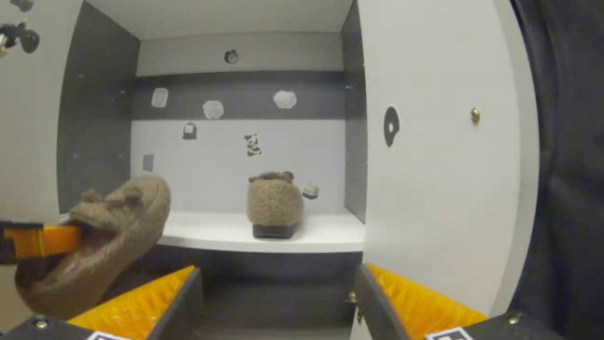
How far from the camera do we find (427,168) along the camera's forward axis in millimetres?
211

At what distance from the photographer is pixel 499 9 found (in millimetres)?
105

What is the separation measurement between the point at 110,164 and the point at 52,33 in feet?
1.105

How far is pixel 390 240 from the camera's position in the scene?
11.02 inches

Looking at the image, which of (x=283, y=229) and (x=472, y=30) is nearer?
(x=472, y=30)

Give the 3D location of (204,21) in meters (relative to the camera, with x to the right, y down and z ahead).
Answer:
(-0.205, -0.359, 0.545)

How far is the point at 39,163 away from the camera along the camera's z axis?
12.16 inches

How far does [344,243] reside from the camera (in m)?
0.374

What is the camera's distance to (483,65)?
0.130 m

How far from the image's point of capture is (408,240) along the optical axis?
239mm

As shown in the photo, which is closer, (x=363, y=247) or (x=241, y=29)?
(x=363, y=247)

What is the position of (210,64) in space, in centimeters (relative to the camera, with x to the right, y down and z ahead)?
(-20.7, -27.1, 62.2)

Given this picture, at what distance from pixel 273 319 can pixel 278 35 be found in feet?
2.188

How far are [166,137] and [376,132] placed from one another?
0.493 metres

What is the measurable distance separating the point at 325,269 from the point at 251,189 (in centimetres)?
34.5

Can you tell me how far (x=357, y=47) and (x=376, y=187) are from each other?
307 mm

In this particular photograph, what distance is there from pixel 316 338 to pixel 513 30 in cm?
48.9

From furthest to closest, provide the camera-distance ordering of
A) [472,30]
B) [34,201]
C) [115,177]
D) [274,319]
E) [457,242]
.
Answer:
1. [115,177]
2. [274,319]
3. [34,201]
4. [457,242]
5. [472,30]

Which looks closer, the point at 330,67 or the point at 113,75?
the point at 113,75

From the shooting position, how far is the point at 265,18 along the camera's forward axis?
55.0 cm

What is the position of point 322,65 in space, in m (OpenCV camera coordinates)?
(0.049, -0.263, 0.632)

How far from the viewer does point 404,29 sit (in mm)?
226

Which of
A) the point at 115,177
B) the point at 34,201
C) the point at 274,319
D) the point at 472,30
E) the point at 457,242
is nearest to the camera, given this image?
the point at 472,30
